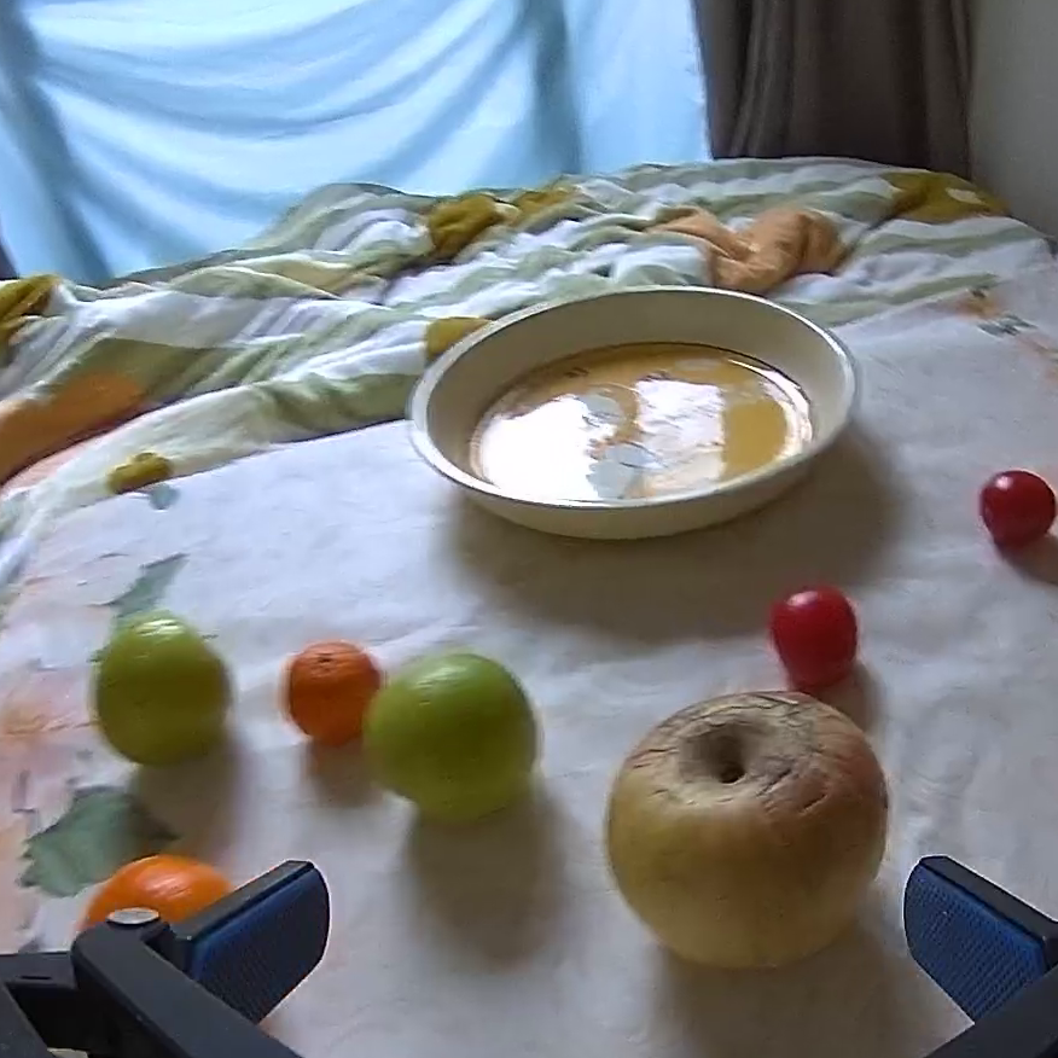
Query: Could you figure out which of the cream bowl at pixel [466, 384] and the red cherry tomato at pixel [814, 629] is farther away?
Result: The cream bowl sits farther back.
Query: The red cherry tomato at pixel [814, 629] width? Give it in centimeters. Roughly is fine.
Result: Around 3 cm across.
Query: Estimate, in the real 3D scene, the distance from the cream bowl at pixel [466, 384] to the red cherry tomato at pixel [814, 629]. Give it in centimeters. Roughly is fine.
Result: About 23 cm, straight-line.
